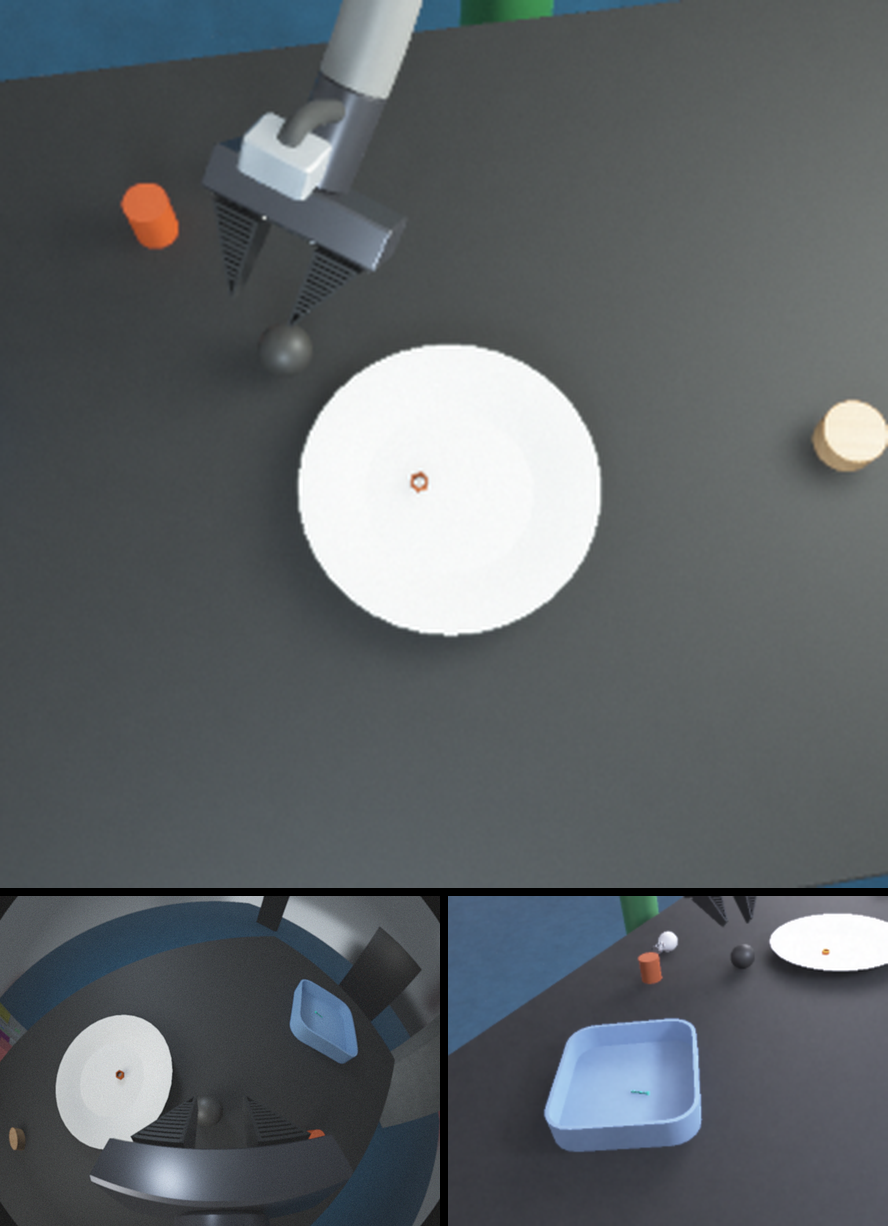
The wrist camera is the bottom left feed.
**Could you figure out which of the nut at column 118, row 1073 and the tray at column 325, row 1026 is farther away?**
the tray

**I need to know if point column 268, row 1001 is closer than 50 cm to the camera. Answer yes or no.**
yes

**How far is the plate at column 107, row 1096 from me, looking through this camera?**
19 cm

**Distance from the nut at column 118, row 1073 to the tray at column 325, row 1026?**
42 cm

